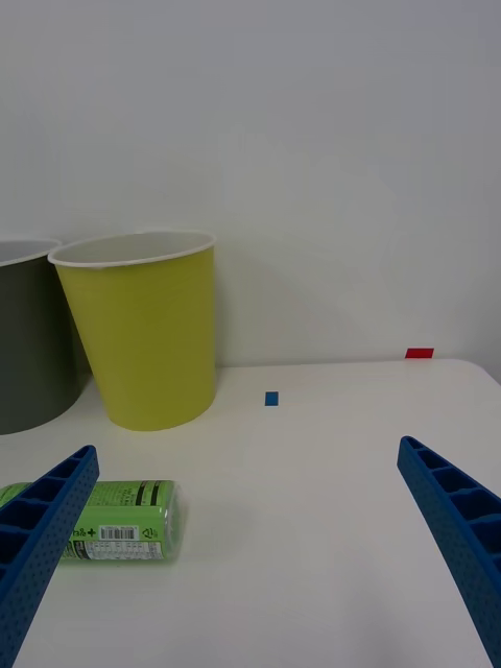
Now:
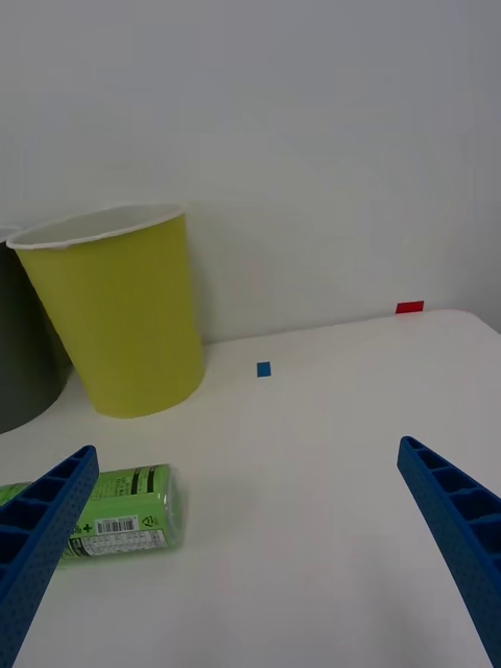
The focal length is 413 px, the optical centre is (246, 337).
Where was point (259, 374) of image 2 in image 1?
[267, 402]
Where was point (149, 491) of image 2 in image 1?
[152, 504]
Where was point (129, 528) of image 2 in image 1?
[130, 537]
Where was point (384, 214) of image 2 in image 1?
[402, 262]
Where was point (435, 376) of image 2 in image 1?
[437, 424]
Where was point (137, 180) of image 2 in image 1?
[172, 208]
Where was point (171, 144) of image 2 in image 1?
[208, 179]
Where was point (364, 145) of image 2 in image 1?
[389, 197]
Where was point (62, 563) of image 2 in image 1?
[63, 563]
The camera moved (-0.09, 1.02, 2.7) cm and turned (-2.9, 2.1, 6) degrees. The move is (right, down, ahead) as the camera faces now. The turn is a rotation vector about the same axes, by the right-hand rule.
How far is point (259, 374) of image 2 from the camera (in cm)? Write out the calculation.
In image 1: (267, 402)
Lens distortion: small
With the camera's turn undone = (267, 402) rotated by (2.9, -2.1, -6) degrees = (257, 379)
Parallax in y = 379 − 374 = 5 px, too small to triangulate
Estimated depth ≈ 56.6 cm
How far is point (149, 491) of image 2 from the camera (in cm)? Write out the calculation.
In image 1: (152, 504)
Lens distortion: small
With the camera's turn undone = (152, 504) rotated by (2.9, -2.1, -6) degrees = (155, 491)
Parallax in x = 155 − 149 = 6 px, too small to triangulate
Estimated depth ≈ 31.8 cm
